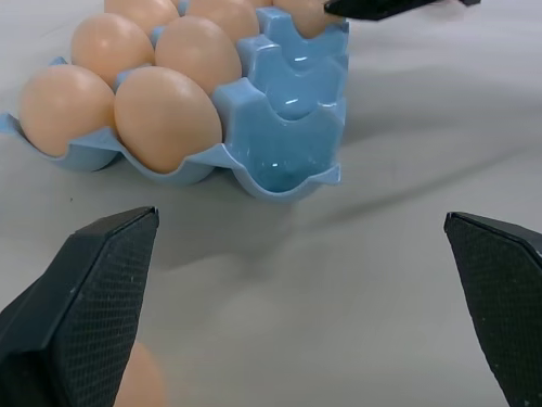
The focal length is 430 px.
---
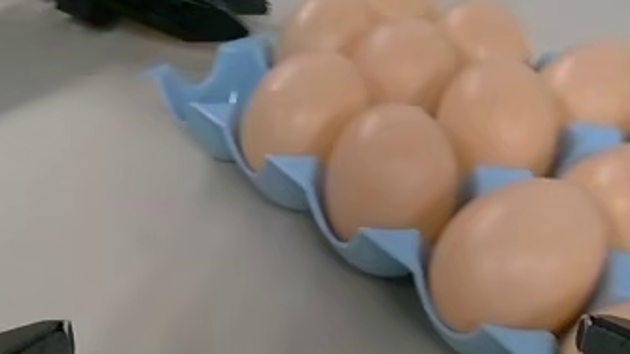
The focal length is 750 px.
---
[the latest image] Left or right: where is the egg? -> right
